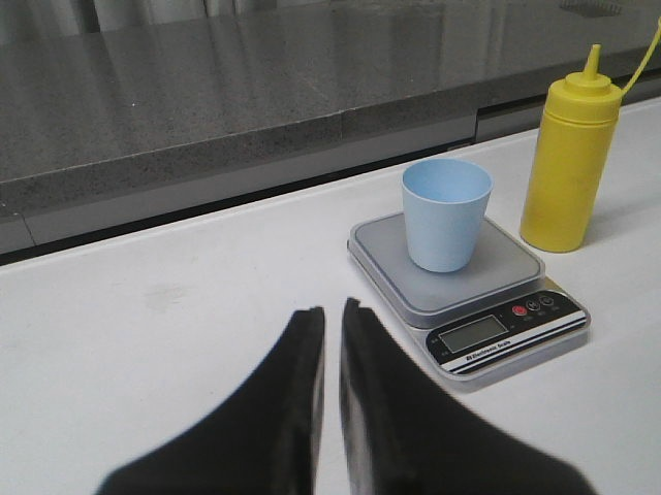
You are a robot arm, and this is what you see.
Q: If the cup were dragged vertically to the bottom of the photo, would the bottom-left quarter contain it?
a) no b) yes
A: a
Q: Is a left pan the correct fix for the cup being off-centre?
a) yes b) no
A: b
